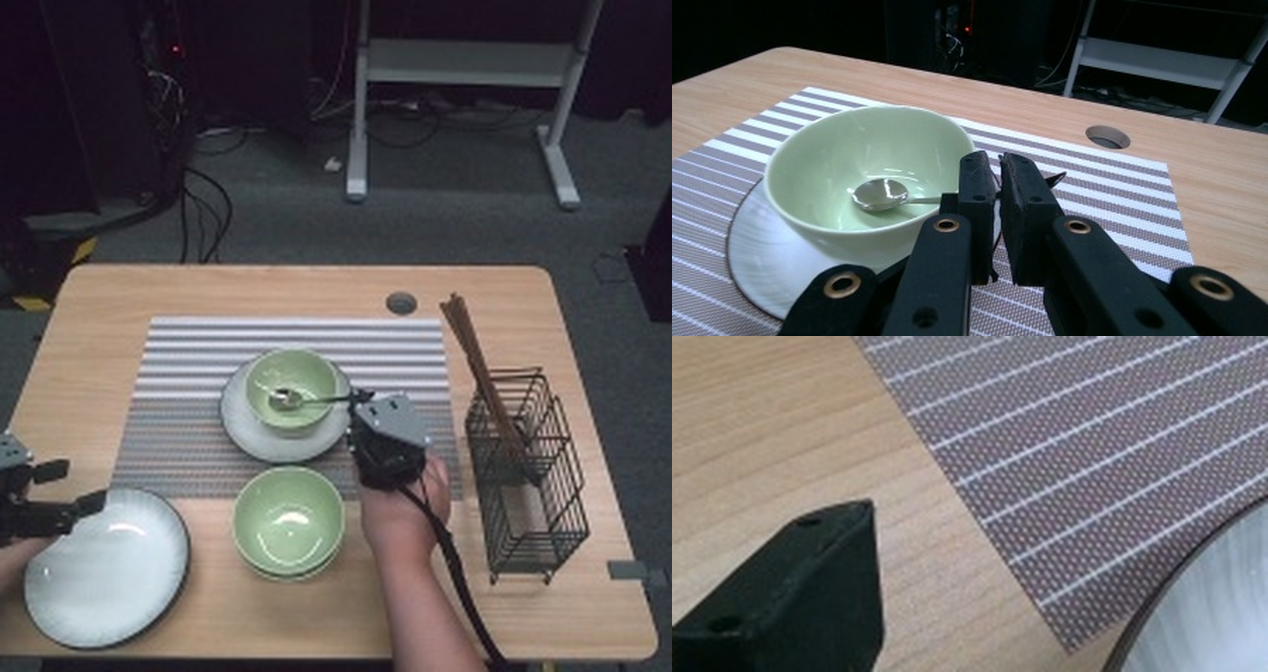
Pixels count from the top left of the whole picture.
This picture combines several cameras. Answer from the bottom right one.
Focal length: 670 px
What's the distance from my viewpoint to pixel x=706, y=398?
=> Around 7 in.
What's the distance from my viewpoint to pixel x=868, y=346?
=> Around 8 in.
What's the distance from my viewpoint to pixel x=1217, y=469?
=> Around 7 in.
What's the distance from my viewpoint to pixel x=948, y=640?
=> Around 6 in.
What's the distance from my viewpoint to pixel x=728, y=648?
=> Around 3 in.
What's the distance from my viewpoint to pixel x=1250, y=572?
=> Around 5 in.
